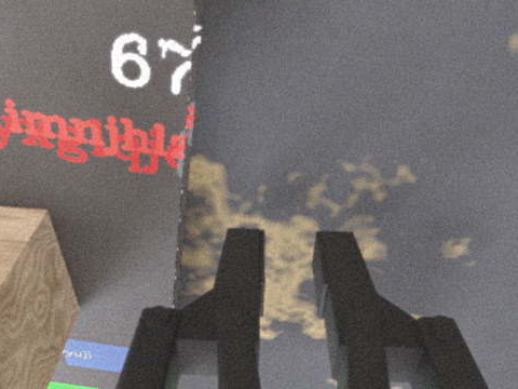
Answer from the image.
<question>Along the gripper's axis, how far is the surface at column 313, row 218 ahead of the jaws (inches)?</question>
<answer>0.5 in</answer>
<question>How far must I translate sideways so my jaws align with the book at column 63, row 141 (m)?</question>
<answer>left: 0.051 m</answer>
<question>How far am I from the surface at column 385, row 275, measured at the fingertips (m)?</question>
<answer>0.040 m</answer>
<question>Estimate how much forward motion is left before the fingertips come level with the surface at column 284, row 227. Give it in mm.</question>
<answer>12 mm</answer>
